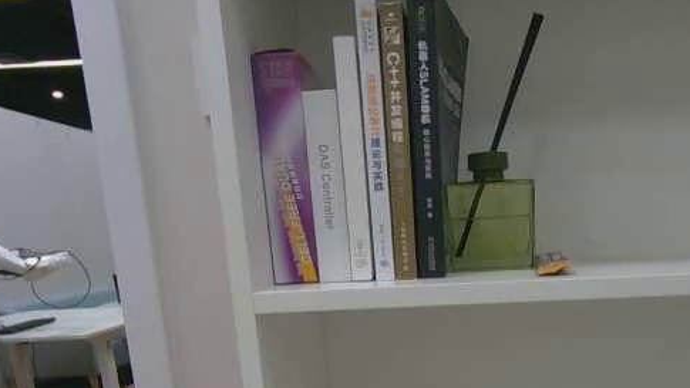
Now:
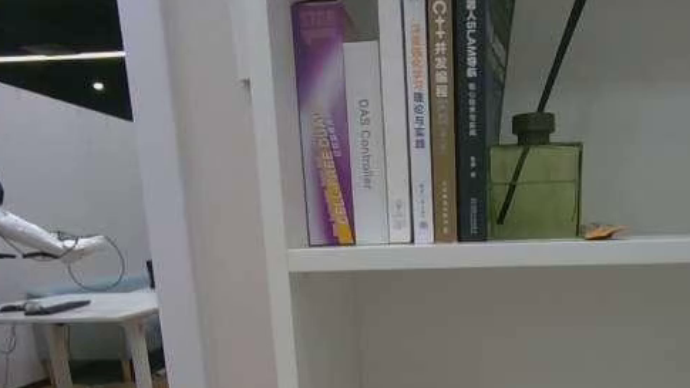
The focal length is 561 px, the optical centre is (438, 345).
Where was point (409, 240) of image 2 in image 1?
[370, 278]
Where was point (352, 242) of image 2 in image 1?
[316, 280]
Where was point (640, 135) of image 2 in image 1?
[592, 166]
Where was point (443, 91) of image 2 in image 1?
[399, 137]
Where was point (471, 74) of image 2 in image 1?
[425, 121]
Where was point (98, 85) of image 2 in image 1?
[58, 94]
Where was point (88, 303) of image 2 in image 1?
[53, 320]
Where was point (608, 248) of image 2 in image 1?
[563, 284]
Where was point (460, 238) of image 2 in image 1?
[419, 274]
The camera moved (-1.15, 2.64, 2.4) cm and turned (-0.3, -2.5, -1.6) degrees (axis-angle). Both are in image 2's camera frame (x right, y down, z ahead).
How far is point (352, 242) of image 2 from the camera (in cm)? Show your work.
Same point in image 1: (316, 280)
Lens distortion: small
Corrected for the turn = (316, 280) rotated by (0.3, 2.5, 1.6) degrees = (343, 275)
Parallax in y = 275 - 242 = 33 px
Pixels from centre = 275 - 345 = -70 px
Depth = (focal length * move down - pixels from centre * move ahead) / parallax = (561 * 2.64 - (-70) * 2.4) / 33 = (1481.04 - (-168)) / 33 = 1649.04 / 33 = 50.0 cm
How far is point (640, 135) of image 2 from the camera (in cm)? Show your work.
Same point in image 1: (592, 166)
Lens distortion: small
Corrected for the turn = (592, 166) rotated by (0.3, 2.5, 1.6) degrees = (624, 165)
Parallax in y = 165 - 135 = 30 px
Pixels from centre = 165 - 345 = -180 px
Depth = (focal length * move down - pixels from centre * move ahead) / parallax = (561 * 2.64 - (-180) * 2.4) / 30 = (1481.04 - (-432)) / 30 = 1913.04 / 30 = 63.8 cm
